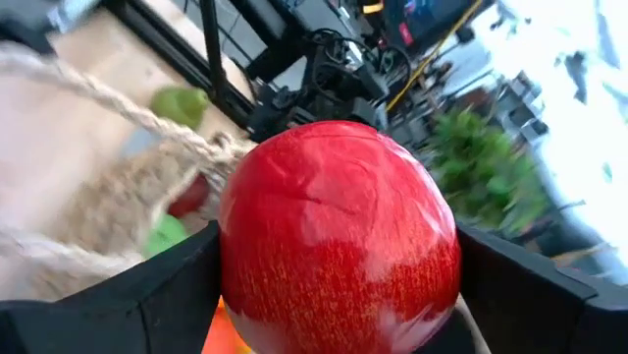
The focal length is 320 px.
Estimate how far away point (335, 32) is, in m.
0.74
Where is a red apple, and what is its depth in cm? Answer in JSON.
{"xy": [340, 249], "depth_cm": 7.9}
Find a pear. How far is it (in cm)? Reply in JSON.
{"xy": [180, 103], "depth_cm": 46.7}
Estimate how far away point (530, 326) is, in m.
0.07
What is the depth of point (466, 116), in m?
0.56
